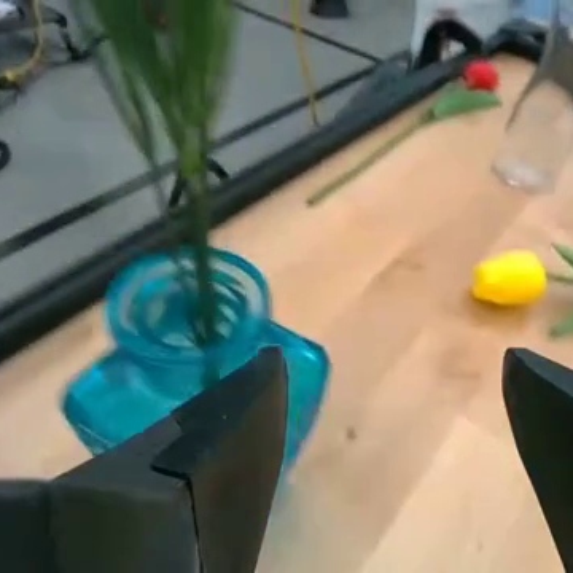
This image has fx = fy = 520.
Someone facing the camera is told to glance toward the vase at <540, 137>. With 12 o'clock straight ahead, should they glance nearer 3 o'clock or 9 o'clock? Answer in JSON. -> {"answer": "9 o'clock"}
Which side of the green stem at <419, 124>, left or right from the camera's view, is nearer to the vase at <540, 137> for a hand to reach in? Answer in JSON. -> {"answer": "right"}
If the gripper moves left in the camera's view, relative to the green stem at <419, 124> is it heading toward it or away from it? Answer in JSON. -> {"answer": "away from it"}
